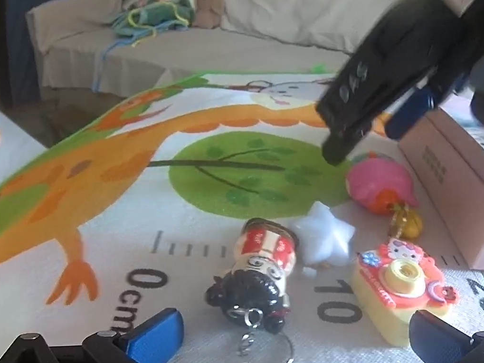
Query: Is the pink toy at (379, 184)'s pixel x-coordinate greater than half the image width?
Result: yes
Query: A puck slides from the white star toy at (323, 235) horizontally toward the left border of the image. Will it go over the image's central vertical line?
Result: yes
